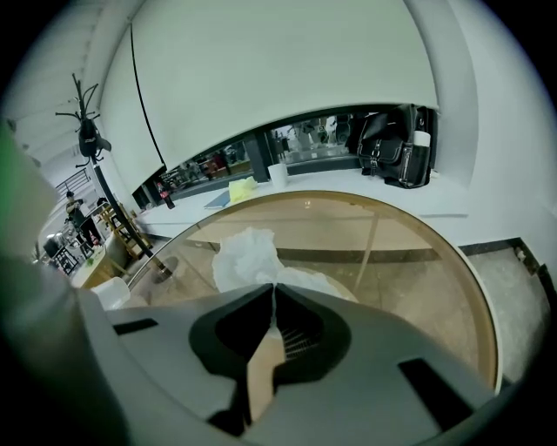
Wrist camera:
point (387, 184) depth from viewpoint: 381 millimetres
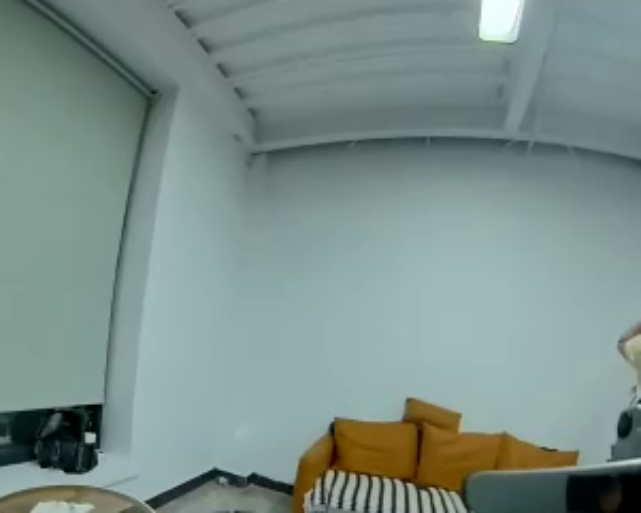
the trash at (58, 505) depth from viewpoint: 557 millimetres
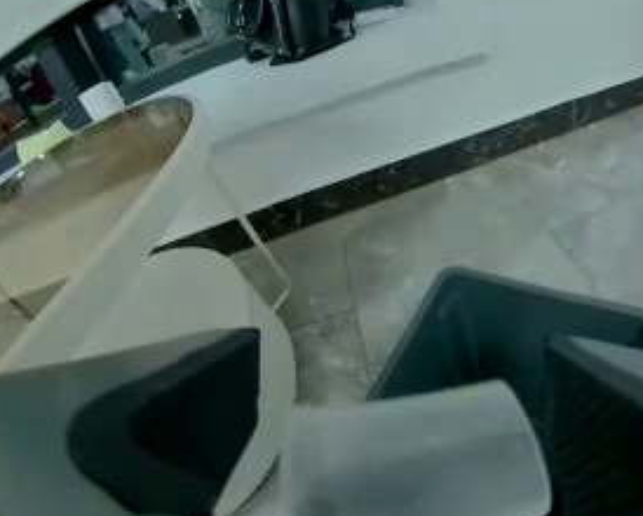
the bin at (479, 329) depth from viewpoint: 316 millimetres
